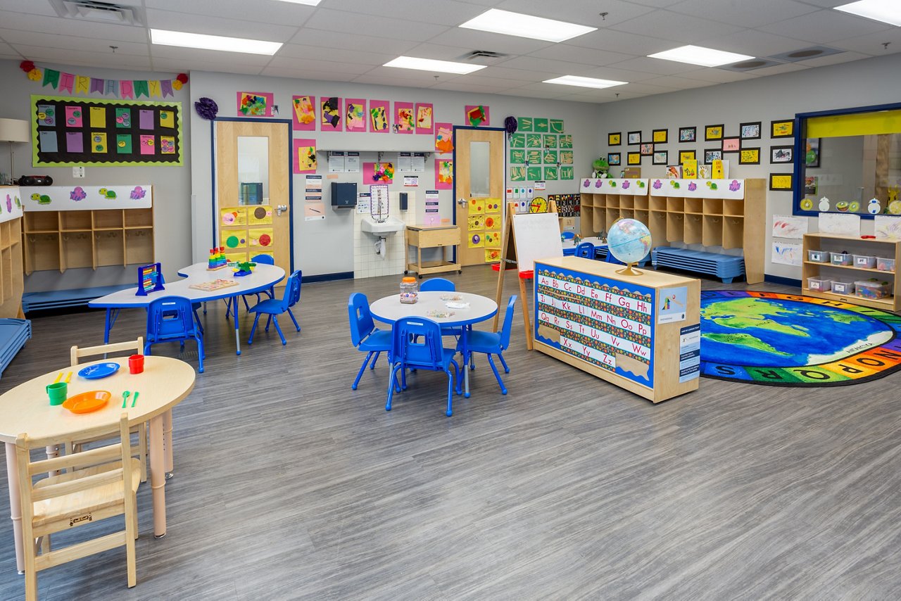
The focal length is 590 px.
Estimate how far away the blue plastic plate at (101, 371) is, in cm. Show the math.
Opposite edges: (78, 375), (120, 366)
True size ≈ 21.7 cm
Size in pixels = sqrt((120 - 78)^2 + (375 - 366)^2) = 43 px
Depth = focal length * true size / size in pixels = 590 * 21.7 / 43 = 297.7 cm
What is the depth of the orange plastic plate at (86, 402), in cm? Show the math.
Opposite edges: (63, 406), (111, 395)
True size ≈ 21.5 cm
Size in pixels = sqrt((111 - 63)^2 + (406 - 395)^2) = 49 px
Depth = focal length * true size / size in pixels = 590 * 21.5 / 49 = 258.9 cm
